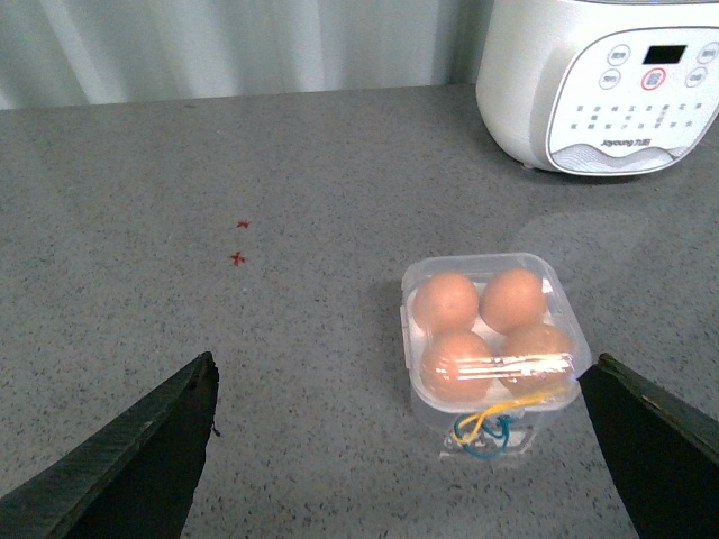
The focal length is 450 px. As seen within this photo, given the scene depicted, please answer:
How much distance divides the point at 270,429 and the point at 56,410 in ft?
0.468

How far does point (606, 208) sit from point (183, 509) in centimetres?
45.7

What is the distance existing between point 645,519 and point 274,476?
21.4 cm

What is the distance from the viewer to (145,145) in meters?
0.538

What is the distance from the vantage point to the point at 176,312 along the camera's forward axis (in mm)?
346

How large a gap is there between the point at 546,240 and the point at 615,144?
0.115 m

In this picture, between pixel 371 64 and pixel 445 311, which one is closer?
pixel 445 311

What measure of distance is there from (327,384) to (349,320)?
5.7cm

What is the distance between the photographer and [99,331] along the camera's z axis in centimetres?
33.4

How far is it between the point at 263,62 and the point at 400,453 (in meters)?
0.543

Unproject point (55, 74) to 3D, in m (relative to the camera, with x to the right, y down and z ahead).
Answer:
(-0.407, -0.271, 0.596)

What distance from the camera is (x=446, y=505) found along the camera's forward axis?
244 millimetres

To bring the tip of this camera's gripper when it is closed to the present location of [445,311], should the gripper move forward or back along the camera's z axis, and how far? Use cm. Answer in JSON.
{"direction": "forward", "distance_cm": 16.9}

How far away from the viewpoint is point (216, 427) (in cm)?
27.9

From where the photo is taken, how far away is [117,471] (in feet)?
0.213

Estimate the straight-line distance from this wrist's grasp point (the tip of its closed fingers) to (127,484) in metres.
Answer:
0.057

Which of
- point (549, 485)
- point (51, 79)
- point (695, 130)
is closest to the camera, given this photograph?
point (549, 485)

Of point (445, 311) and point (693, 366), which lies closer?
point (445, 311)

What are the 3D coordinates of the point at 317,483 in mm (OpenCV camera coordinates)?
(-24, 118, 254)

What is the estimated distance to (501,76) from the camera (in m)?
0.448

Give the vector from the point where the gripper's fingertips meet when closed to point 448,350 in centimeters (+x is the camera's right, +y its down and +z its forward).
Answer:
(4.1, 2.0, 14.5)

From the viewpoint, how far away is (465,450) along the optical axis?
26.6 centimetres

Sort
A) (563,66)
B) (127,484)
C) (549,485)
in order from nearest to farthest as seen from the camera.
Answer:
1. (127,484)
2. (549,485)
3. (563,66)

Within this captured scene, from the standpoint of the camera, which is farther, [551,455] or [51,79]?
[51,79]

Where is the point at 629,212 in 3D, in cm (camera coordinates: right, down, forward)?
(26.1, -6.1, 42.9)

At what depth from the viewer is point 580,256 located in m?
0.387

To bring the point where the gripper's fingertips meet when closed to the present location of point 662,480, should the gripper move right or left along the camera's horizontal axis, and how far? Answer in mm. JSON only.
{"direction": "right", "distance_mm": 44}
